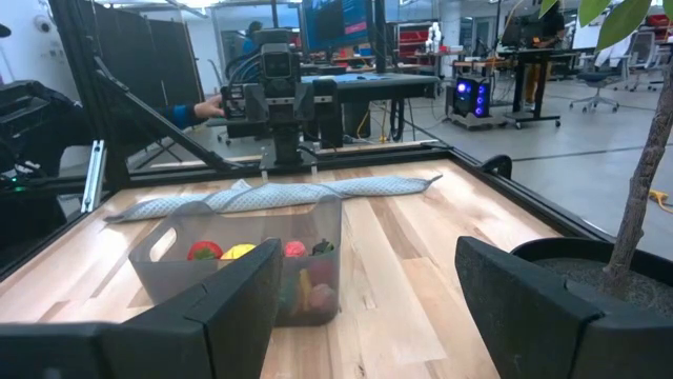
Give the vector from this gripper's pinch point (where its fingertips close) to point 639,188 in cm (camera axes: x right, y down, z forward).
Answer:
(16.0, -2.0, 8.1)

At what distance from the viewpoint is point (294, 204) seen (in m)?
0.586

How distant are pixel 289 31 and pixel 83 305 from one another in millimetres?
499

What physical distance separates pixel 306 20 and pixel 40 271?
1119mm

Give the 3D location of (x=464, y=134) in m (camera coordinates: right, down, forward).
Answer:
(1.632, -0.739, 4.384)

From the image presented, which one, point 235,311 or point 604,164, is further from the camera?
point 604,164

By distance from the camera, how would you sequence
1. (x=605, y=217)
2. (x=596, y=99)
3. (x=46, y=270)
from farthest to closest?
(x=596, y=99)
(x=605, y=217)
(x=46, y=270)

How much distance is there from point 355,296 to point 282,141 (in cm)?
45.1

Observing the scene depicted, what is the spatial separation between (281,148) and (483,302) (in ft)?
2.224

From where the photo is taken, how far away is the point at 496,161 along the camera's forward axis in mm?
642

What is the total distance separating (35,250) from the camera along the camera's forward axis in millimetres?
484

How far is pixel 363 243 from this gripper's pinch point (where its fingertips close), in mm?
355

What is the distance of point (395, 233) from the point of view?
478 mm

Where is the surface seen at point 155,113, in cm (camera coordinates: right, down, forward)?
(-36.3, -15.6, 67.5)

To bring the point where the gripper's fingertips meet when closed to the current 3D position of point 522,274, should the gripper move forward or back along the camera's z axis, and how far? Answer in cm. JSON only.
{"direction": "back", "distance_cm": 3.2}

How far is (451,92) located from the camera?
4975 mm

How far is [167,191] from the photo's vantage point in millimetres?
688

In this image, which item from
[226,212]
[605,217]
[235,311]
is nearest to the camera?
[235,311]

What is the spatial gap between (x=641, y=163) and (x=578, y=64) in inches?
255.69

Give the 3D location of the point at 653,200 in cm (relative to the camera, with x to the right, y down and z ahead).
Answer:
(228.3, 6.4, 244.1)

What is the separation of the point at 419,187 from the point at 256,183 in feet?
1.060

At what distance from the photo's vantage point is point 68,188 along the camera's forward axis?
0.704 metres

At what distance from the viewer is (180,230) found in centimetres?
39.6

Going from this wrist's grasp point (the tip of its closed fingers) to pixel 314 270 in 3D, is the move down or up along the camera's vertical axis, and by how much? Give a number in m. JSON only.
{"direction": "down", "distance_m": 0.048}

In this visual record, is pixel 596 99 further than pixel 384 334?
Yes

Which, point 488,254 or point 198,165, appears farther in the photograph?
point 198,165

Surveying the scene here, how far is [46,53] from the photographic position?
131.23 inches
